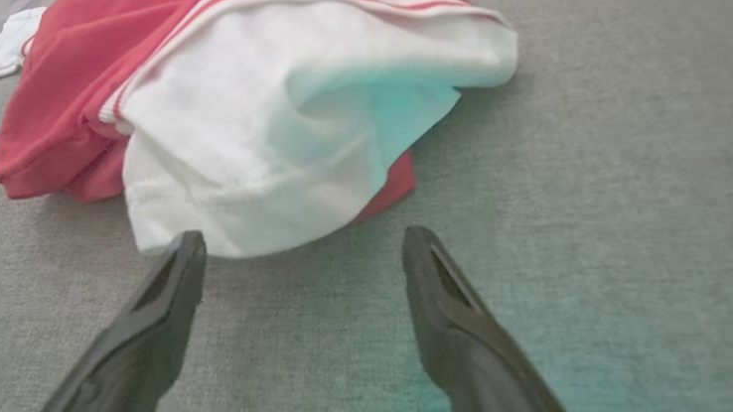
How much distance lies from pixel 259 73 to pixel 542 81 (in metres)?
0.115

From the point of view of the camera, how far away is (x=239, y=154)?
0.107m

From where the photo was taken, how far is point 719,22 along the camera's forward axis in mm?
202

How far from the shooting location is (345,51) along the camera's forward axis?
0.122 meters

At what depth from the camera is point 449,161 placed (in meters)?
0.163

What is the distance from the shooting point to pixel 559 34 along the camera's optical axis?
0.678 ft

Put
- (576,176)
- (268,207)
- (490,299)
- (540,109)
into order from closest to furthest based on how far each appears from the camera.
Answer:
(268,207) → (490,299) → (576,176) → (540,109)

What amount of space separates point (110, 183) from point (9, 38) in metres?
0.245

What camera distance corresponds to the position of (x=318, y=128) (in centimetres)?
11.3

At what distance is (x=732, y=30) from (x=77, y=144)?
237 millimetres

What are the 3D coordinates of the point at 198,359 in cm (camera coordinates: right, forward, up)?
(-4.5, 12.7, -4.2)

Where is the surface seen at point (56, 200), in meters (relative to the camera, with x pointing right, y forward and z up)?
(-0.117, 0.171, 0.002)

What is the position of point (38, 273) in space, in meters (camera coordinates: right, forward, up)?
(-0.110, 0.150, -0.023)

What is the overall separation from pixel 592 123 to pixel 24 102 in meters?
0.183

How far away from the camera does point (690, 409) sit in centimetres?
11.3

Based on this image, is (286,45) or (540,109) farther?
(540,109)

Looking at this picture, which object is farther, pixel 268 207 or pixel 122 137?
pixel 122 137

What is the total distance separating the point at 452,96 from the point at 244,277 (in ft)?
0.282

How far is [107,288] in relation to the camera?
0.471 feet

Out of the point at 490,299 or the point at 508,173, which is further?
the point at 508,173

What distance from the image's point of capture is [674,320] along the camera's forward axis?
12.5 centimetres

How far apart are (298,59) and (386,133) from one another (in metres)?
0.038

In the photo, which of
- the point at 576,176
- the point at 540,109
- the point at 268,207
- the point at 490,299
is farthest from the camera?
the point at 540,109
